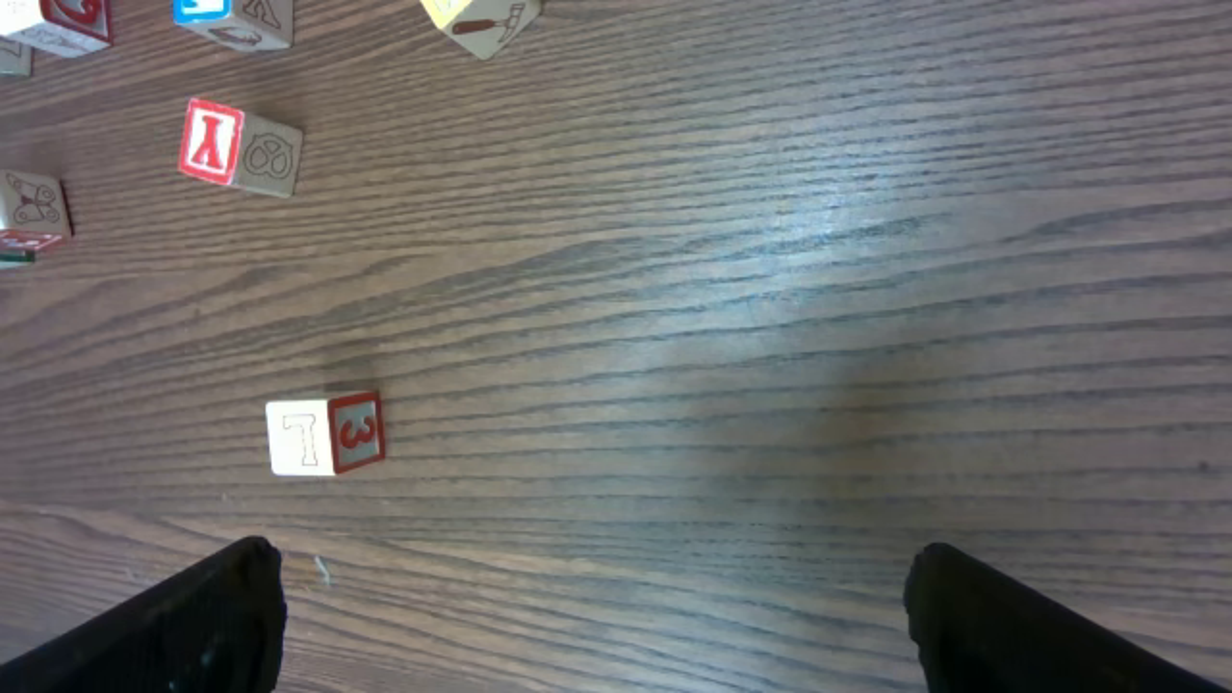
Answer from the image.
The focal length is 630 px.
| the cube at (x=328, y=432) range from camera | 23.4 centimeters. |
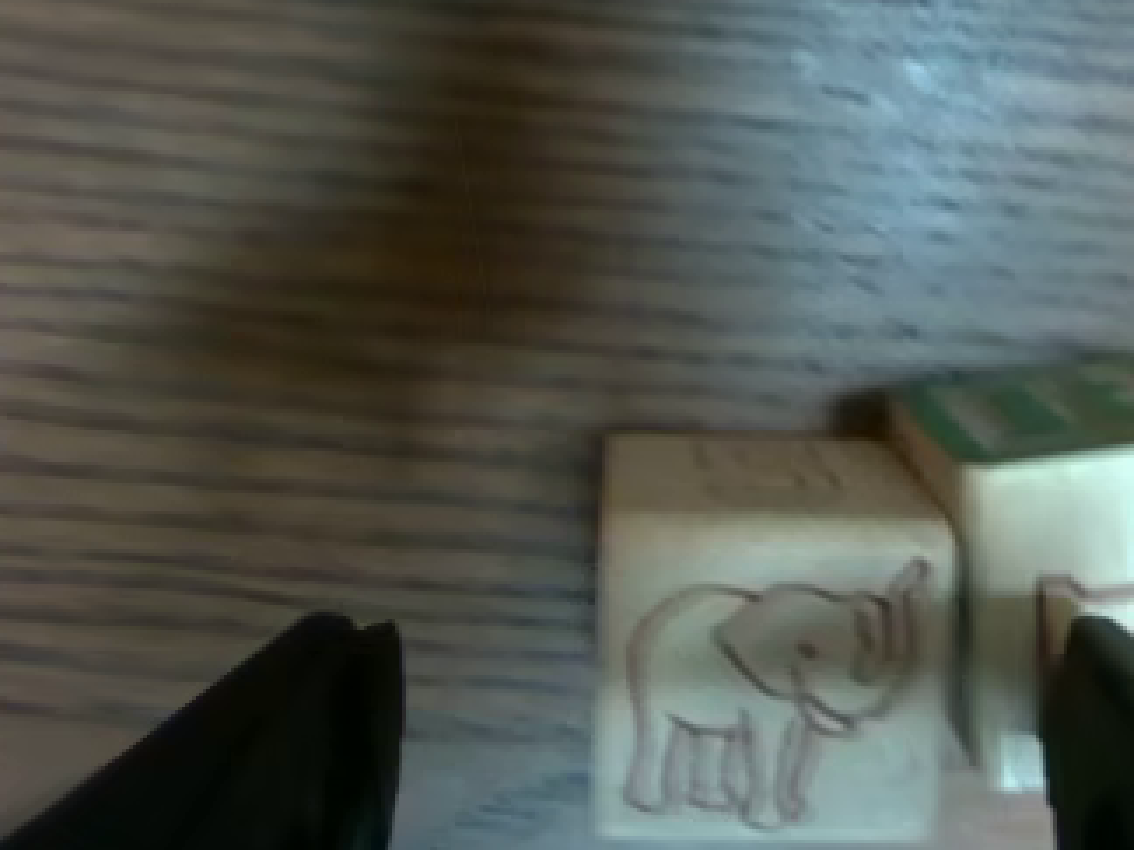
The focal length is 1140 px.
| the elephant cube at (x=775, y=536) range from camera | 9.7 centimeters. |
